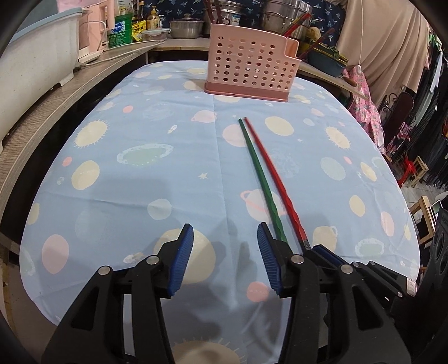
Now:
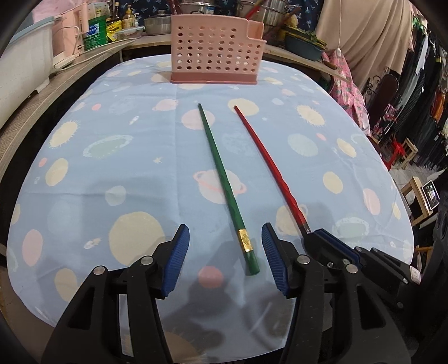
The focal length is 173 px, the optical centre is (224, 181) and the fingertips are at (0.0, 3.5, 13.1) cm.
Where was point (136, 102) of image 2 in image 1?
[172, 109]
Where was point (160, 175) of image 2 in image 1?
[206, 192]
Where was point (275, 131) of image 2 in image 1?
[309, 153]
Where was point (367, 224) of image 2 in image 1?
[382, 245]
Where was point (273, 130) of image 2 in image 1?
[307, 152]
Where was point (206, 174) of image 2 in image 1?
[252, 194]
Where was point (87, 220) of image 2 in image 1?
[126, 232]
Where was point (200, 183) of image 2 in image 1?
[247, 203]
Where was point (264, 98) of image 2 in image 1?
[297, 117]
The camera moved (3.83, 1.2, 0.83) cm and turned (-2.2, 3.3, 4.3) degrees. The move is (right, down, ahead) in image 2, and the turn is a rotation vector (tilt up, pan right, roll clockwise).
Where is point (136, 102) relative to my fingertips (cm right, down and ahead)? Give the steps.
In image 1: (172, 109)
Lens distortion: too large to triangulate
Depth ≈ 24.4 cm
Right of the camera ≈ -15.1 cm
Down from the camera ≈ -13.5 cm
From the fingertips = (right, down, depth) − fingertips = (-15.1, -13.5, 24.4) − (0.0, 3.5, 13.1) = (-15.1, -17.0, 11.3) cm
Would the fingertips close on that exact spot? no
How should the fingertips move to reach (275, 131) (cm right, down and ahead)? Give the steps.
In image 1: (309, 153)
Lens distortion: too large to triangulate
Depth ≈ 23.5 cm
Right of the camera ≈ 7.3 cm
Down from the camera ≈ -7.2 cm
From the fingertips = (right, down, depth) − fingertips = (7.3, -7.2, 23.5) − (0.0, 3.5, 13.1) = (7.3, -10.7, 10.4) cm
Would the fingertips close on that exact spot? no
